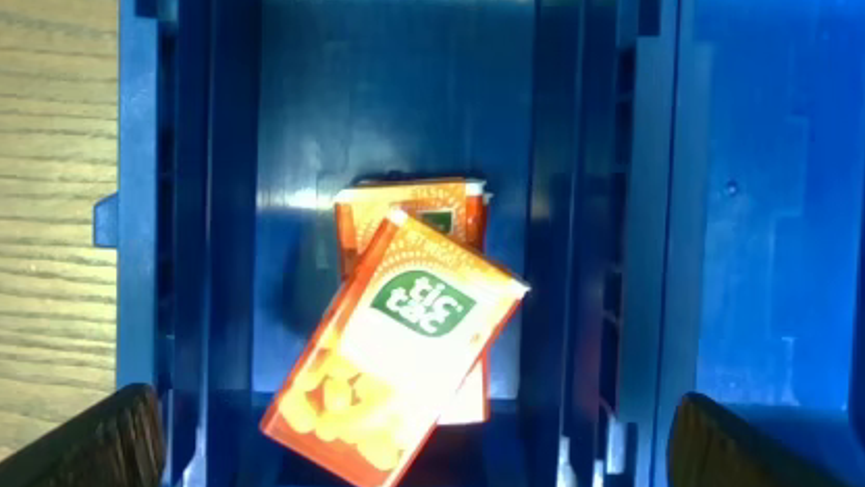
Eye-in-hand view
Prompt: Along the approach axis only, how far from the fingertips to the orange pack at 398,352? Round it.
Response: About 2 in.

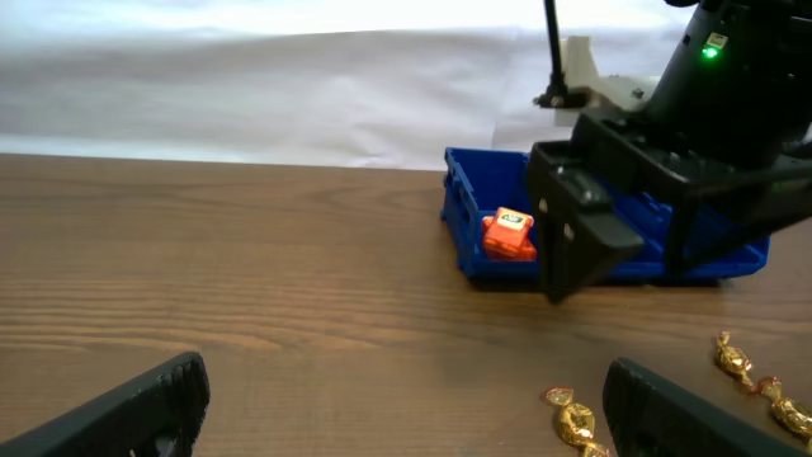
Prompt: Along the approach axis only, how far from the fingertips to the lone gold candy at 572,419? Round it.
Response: About 5 in.

